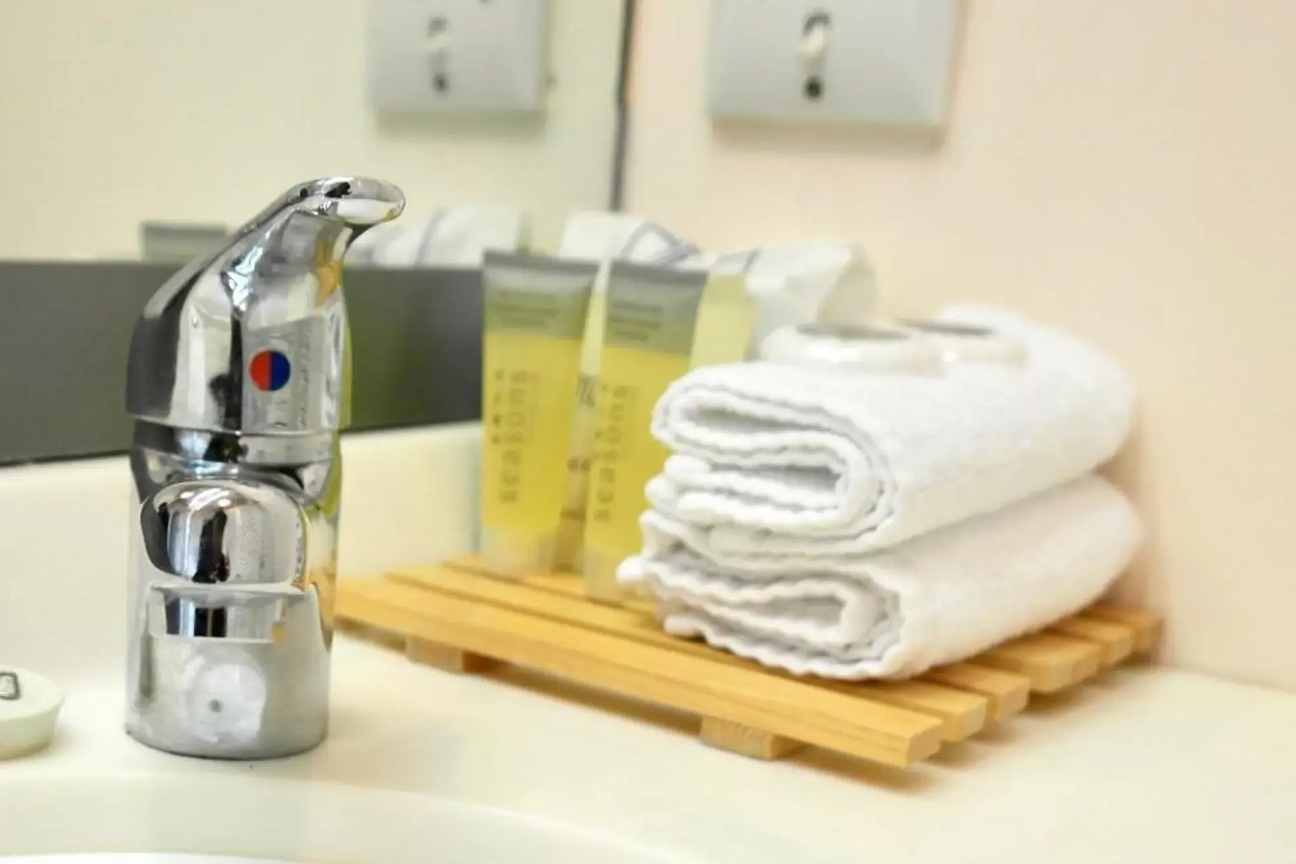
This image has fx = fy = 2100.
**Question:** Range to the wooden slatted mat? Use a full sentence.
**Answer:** The wooden slatted mat has a depth from the camera of 57.2 cm.

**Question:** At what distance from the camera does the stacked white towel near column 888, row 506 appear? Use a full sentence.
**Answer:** The photo places the stacked white towel near column 888, row 506 at a depth of 56.0 cm.

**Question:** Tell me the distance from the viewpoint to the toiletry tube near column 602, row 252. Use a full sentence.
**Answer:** The depth at the toiletry tube near column 602, row 252 is 74.9 cm.

